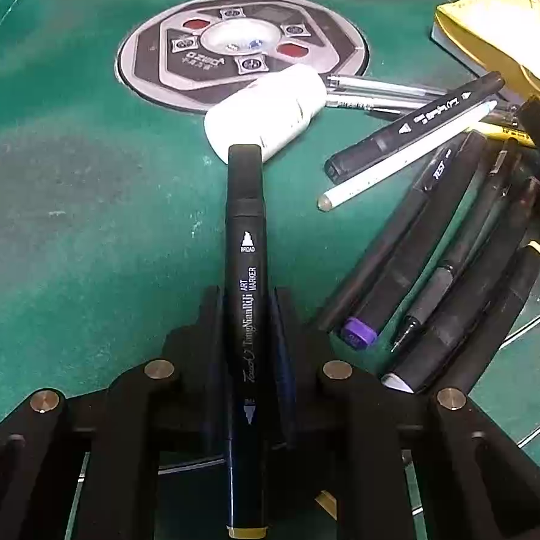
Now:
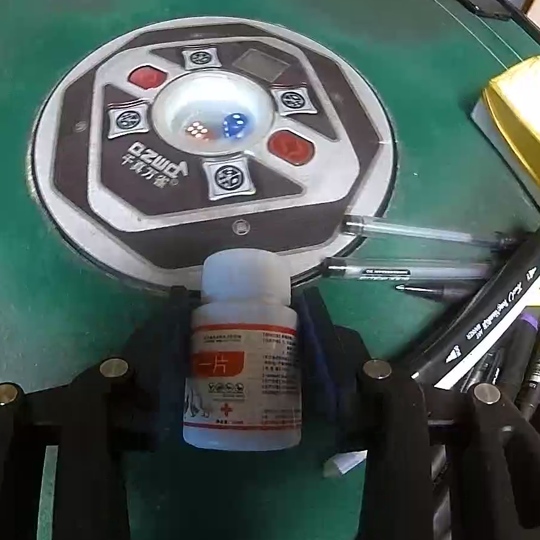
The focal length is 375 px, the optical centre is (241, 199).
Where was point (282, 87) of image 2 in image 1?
[287, 24]
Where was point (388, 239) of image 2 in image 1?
[358, 89]
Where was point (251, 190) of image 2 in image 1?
[266, 68]
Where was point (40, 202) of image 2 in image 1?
[125, 83]
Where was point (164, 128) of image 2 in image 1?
[209, 45]
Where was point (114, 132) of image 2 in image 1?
[176, 49]
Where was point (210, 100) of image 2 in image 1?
[239, 32]
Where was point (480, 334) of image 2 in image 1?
[426, 121]
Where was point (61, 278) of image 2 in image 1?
[140, 113]
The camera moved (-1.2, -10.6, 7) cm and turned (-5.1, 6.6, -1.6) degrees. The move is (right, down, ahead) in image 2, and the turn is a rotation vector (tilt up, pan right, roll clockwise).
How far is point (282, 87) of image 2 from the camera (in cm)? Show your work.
Same point in image 1: (287, 24)
Lens distortion: too large to triangulate
Depth by eye ≈ 20.5 cm
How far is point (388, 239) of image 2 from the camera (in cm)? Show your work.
Same point in image 1: (358, 89)
Lens distortion: too large to triangulate
Depth by eye ≈ 15.7 cm
